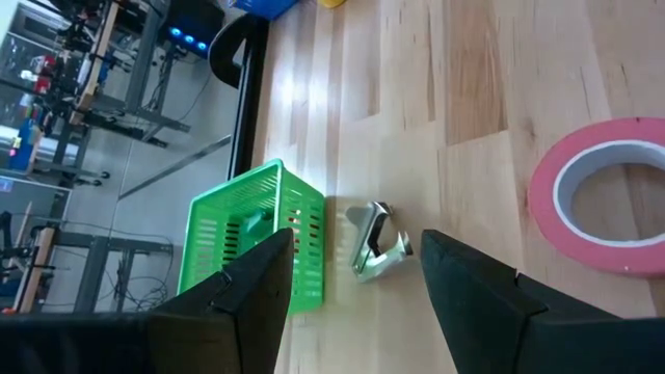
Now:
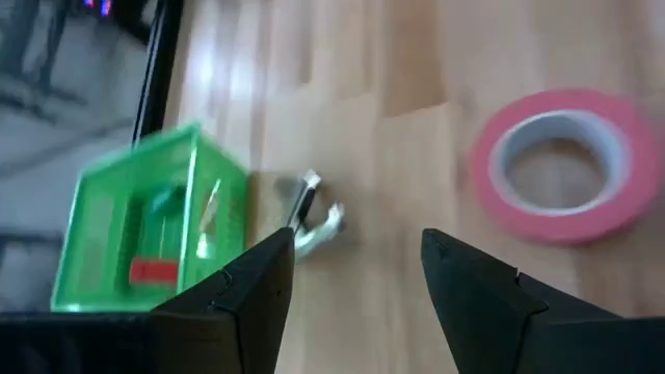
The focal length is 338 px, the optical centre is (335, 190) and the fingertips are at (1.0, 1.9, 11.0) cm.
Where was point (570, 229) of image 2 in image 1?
[642, 261]
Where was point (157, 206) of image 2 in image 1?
[251, 226]
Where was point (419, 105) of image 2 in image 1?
[480, 133]
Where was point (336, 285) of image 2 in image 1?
[406, 306]
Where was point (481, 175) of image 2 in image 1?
[543, 202]
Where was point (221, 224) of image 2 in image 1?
[304, 244]
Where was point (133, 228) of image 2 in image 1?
[232, 244]
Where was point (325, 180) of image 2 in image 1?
[394, 205]
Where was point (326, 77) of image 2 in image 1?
[392, 108]
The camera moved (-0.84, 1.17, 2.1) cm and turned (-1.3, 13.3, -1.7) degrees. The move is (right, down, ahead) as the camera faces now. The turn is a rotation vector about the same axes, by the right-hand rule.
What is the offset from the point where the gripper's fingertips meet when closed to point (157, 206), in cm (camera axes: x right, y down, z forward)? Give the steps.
Match in image 1: (251, 226)
Lens distortion: small, but the point shifts too little to triangulate reliably
Depth ≈ 28.0 cm
Right of the camera ≈ -14.9 cm
Down from the camera ≈ 1.4 cm
Offset = (right, down, depth) - fingertips = (-14.9, 1.4, 28.0) - (1.0, 1.9, 11.0) = (-15.9, -0.5, 17.0) cm
Would the fingertips close on that exact spot? no
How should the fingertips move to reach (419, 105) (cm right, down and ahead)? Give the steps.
Match in image 1: (480, 133)
Lens distortion: small
Without the rotation = (480, 133) rotated by (1.3, -13.3, 1.7) degrees = (396, 132)
Disparity in y = 132 - 105 = 27 px
Pixels from centre = 132 - 190 = -58 px
Depth = (focal length × move down - pixels from centre × move ahead) / disparity = (338 × 1.17 - (-58) × 2.1) / 27 = (395.46 - (-121.8)) / 27 = 517.26 / 27 = 19.2 cm
Right of the camera = (x - centre x) × depth / focal length = (419 - 335) × 19.2 / 338 = 4.8 cm
Down from the camera = (y - centre y) × depth / focal length = (105 - 190) × 19.2 / 338 = -4.8 cm
Offset = (right, down, depth) - fingertips = (4.8, -4.8, 19.2) - (1.0, 1.9, 11.0) = (3.8, -6.7, 8.2) cm
Would the fingertips close on that exact spot? no
